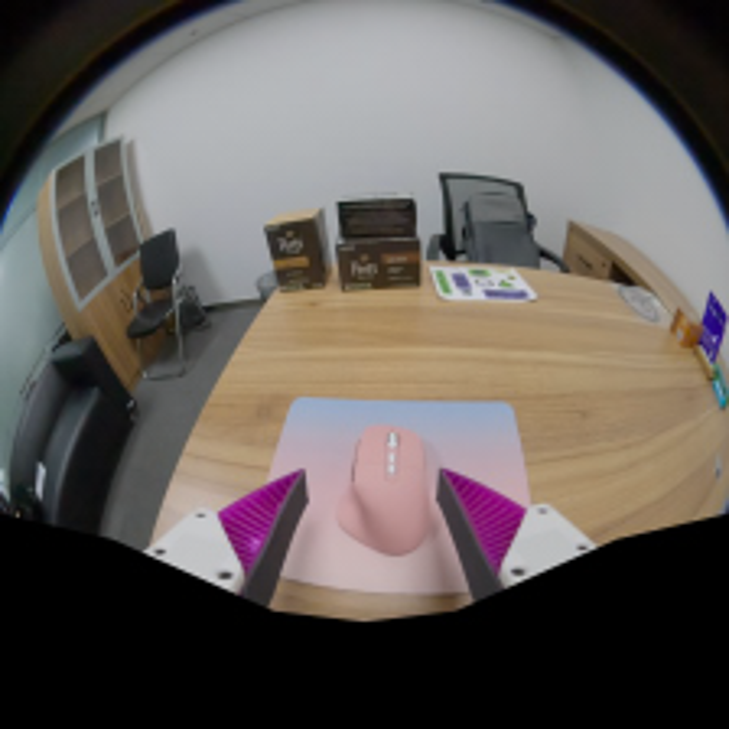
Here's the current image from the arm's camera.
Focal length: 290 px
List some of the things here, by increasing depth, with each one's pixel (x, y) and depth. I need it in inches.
- pink computer mouse: [385, 506], 7.9 in
- pink and blue mousepad: [480, 444], 10.6 in
- black and brown box: [388, 213], 17.1 in
- black and brown box: [297, 242], 18.9 in
- black and brown box: [362, 261], 19.0 in
- black chair: [489, 219], 38.9 in
- black chair: [161, 294], 70.5 in
- black backpack: [193, 317], 76.6 in

